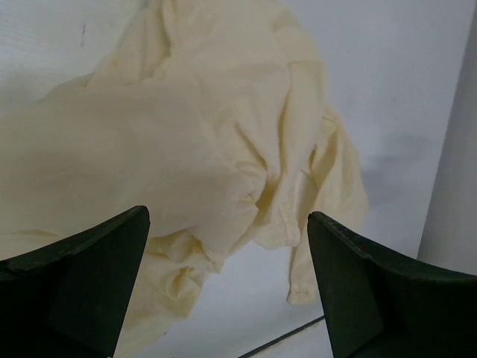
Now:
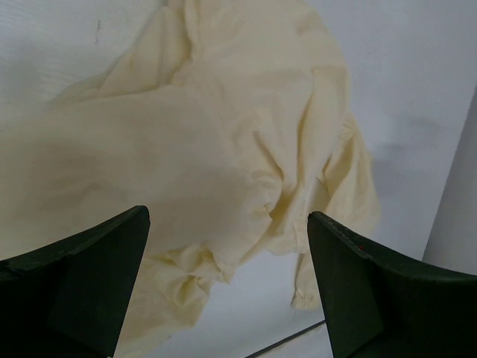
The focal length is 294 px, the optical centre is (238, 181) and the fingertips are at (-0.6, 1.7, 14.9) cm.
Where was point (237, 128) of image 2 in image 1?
[218, 119]
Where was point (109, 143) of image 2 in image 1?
[94, 134]
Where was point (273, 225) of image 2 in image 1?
[260, 215]
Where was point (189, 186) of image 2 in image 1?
[174, 176]
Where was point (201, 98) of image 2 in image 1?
[181, 91]
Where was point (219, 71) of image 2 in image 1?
[197, 65]
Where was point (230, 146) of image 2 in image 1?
[212, 136]
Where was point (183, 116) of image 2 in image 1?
[164, 107]
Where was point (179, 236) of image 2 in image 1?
[167, 225]
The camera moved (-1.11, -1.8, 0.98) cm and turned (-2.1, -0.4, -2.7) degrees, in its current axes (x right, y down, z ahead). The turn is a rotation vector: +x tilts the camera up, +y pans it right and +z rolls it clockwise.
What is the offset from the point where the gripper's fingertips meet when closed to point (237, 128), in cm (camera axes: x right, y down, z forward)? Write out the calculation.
In image 1: (218, 119)
Lens distortion: small
Without the rotation = (218, 119) rotated by (2.1, 0.4, 2.7) degrees = (223, 107)
Parallax in y = 107 − 128 = -21 px
Pixels from centre = 107 − 181 = -74 px
Depth = (focal length × move down − pixels from centre × move ahead) ÷ parallax = (294 × (-1.8) − (-74) × 0.98) ÷ (-21) = (-529.2 − (-72.52)) ÷ (-21) = -456.68 ÷ (-21) = 21.7 cm
Right of the camera = (x − centre x) × depth ÷ focal length = (237 − 238) × 21.7 ÷ 294 = -0.1 cm
Down from the camera = (y − centre y) × depth ÷ focal length = (128 − 181) × 21.7 ÷ 294 = -3.9 cm
Offset = (right, down, depth) − fingertips = (-0.1, -3.9, 21.7) − (-0.6, 1.7, 14.9) = (0.5, -5.6, 6.8) cm
Between the fingers? no
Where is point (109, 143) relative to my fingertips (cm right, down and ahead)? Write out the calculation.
In image 1: (94, 134)
Lens distortion: small
Without the rotation = (94, 134) rotated by (2.1, 0.4, 2.7) degrees = (98, 116)
Parallax in y = 116 − 143 = -27 px
Pixels from centre = 116 − 181 = -65 px
Depth = (focal length × move down − pixels from centre × move ahead) ÷ parallax = (294 × (-1.8) − (-65) × 0.98) ÷ (-27) = (-529.2 − (-63.7)) ÷ (-27) = -465.5 ÷ (-27) = 17.2 cm
Right of the camera = (x − centre x) × depth ÷ focal length = (109 − 238) × 17.2 ÷ 294 = -7.5 cm
Down from the camera = (y − centre y) × depth ÷ focal length = (143 − 181) × 17.2 ÷ 294 = -2.2 cm
Offset = (right, down, depth) − fingertips = (-7.5, -2.2, 17.2) − (-0.6, 1.7, 14.9) = (-6.9, -3.9, 2.3) cm
Between the fingers? no
